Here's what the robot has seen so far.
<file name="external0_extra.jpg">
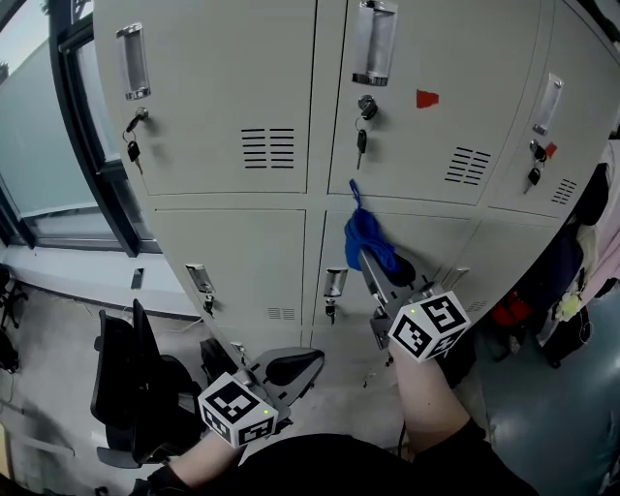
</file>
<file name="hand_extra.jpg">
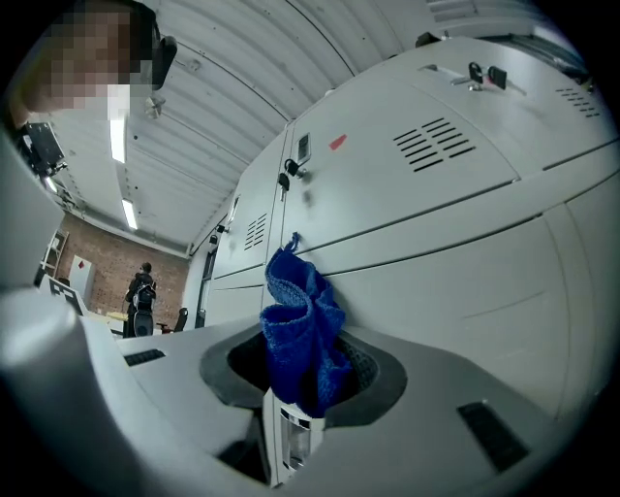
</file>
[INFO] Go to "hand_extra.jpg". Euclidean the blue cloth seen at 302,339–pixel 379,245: 0.090 metres
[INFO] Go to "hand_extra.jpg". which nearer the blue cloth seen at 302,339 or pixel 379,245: the blue cloth seen at 302,339
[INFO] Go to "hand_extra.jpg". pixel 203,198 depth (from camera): 2.033 metres
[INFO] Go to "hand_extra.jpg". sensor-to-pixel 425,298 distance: 0.080 metres
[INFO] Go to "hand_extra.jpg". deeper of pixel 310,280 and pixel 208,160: pixel 208,160
